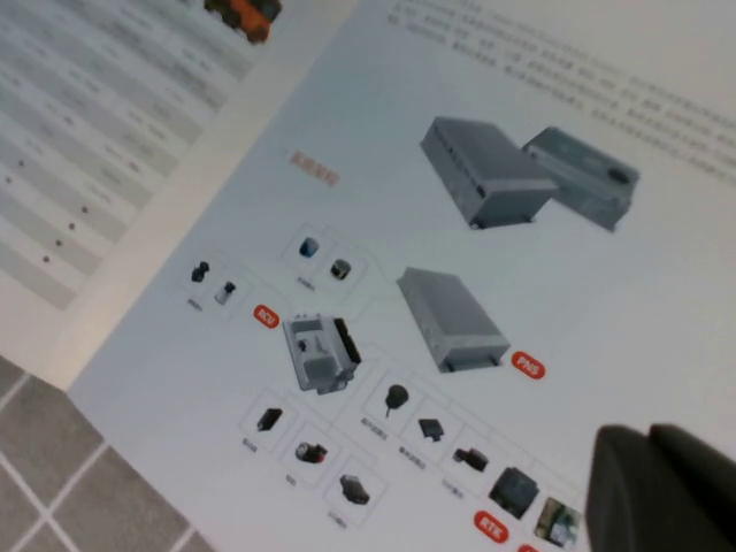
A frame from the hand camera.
Q: What's the z-distance of the point at 221,109 from the camera, in cm?
A: 28.7
Q: Using depth, how far is the point at 221,109 from the point at 495,490, in cm?
A: 18.2
Q: Between the point at 560,40 and the point at 507,489, what's the distance, in cm?
A: 16.1
Q: The point at 518,52 from the point at 64,75, distance, in cm?
A: 20.3
Q: Is the point at 248,288 in excess of 10 cm from the lens? Write 1 for yes and 0 for no.
A: 1
Q: Between the point at 518,52 and the point at 507,489, which is further from where the shot was taken?
A: point at 518,52
